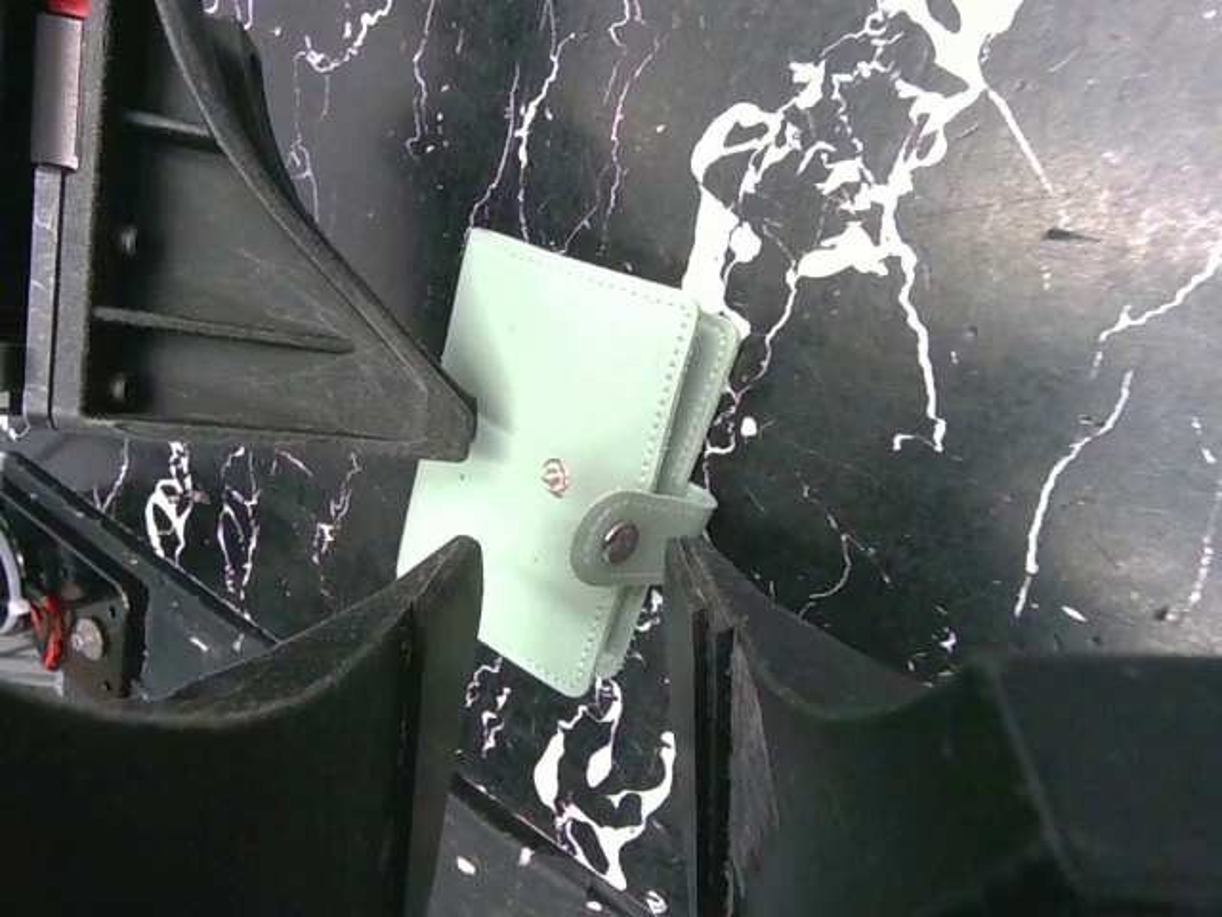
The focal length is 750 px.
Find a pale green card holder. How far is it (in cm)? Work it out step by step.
Position in the image: (596, 371)
Edges: (526, 669), (613, 272)
Apparent size = √((613 - 526)² + (669 - 272)²) = 406 px
Physical size ≈ 10.3 cm
Depth = focal length · physical size / apparent size = 750 · 10.3 / 406 = 19.0 cm
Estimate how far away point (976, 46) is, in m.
0.15
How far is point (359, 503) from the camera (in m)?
0.25
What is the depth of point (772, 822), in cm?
7.0
